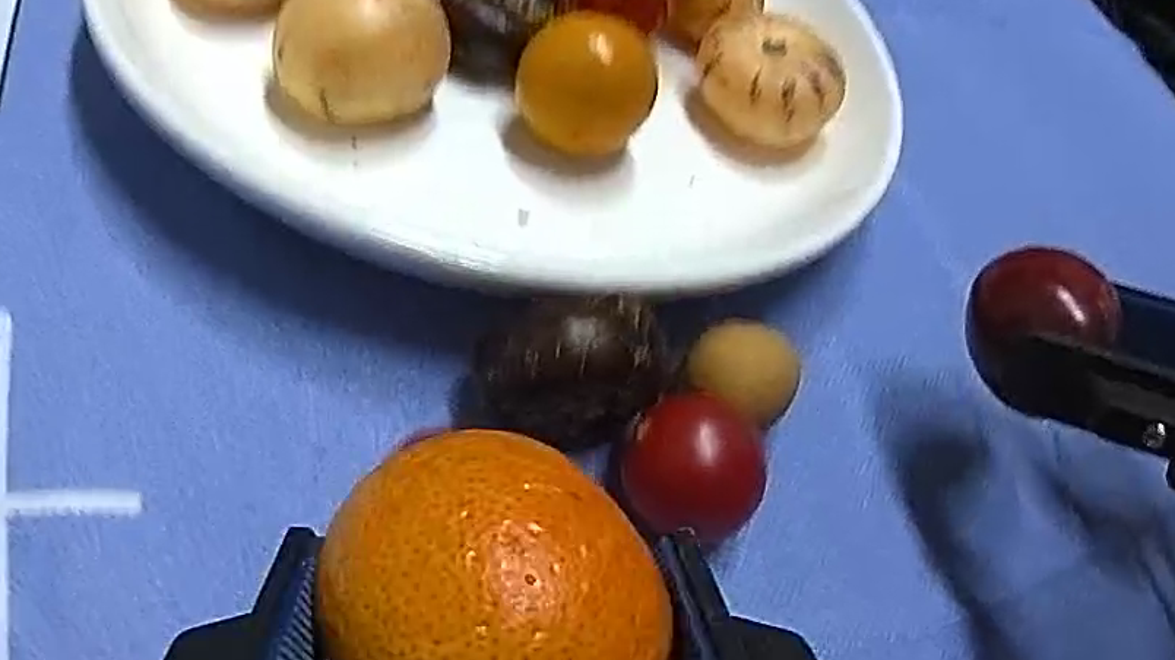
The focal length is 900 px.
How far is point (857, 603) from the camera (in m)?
0.189
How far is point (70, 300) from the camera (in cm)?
19.3
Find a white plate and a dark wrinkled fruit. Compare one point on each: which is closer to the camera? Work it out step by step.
White plate: pixel (428, 196), depth ≈ 22.5 cm
Dark wrinkled fruit: pixel (566, 374), depth ≈ 17.5 cm
Depths: 17.5 < 22.5
Answer: dark wrinkled fruit
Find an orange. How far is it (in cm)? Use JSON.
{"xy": [493, 605], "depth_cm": 9.4}
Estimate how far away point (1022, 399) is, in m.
0.174
